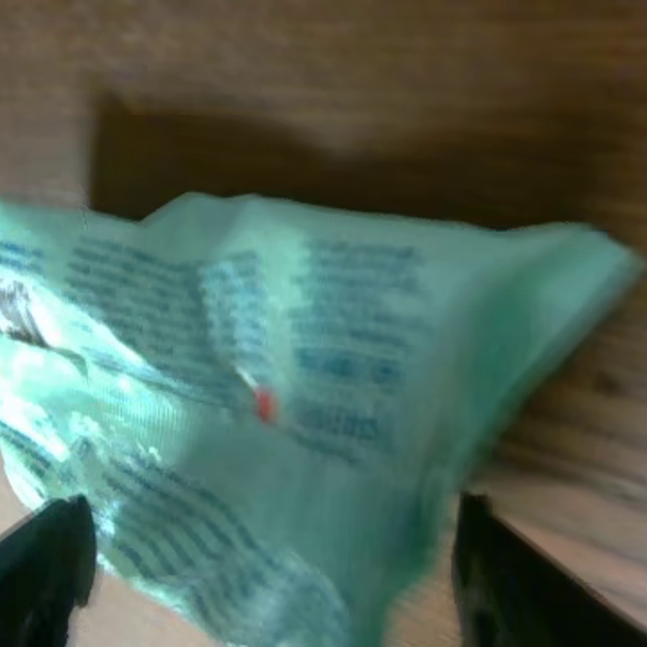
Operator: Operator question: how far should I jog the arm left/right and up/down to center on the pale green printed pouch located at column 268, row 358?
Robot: 0.2 cm to the right and 3.1 cm up.
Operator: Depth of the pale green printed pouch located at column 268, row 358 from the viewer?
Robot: 8.5 cm.
